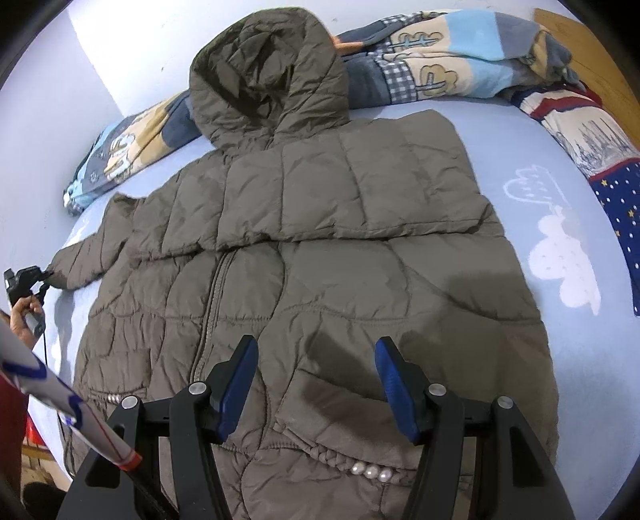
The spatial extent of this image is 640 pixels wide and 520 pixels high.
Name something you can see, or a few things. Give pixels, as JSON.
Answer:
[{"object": "bedsheet", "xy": [568, 340]}, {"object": "wooden headboard", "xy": [580, 44]}, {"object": "pale blue sheet", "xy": [572, 360]}]

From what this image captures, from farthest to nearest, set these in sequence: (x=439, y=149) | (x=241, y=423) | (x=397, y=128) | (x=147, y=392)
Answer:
(x=397, y=128)
(x=439, y=149)
(x=147, y=392)
(x=241, y=423)

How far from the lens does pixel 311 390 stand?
14.4 centimetres

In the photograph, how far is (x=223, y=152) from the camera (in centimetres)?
36.8

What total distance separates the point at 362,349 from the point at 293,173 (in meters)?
0.184

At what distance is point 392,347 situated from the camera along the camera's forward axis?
10.4 cm

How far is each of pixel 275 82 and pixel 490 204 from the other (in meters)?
0.387

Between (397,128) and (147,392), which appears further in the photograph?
(397,128)

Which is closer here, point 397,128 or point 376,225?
point 376,225

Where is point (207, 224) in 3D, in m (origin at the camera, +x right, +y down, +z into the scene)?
(-0.110, -0.051, 0.229)

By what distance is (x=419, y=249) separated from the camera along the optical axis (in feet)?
0.591

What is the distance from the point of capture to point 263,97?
1.200 feet

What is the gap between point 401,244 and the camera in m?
0.187

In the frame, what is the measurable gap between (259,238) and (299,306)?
0.077 meters

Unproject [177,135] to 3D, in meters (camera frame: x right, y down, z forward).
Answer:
(-0.355, -0.358, 0.481)

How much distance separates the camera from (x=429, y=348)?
0.468 feet

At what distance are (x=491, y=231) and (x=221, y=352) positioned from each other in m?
0.250

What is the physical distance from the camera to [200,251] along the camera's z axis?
0.235 m
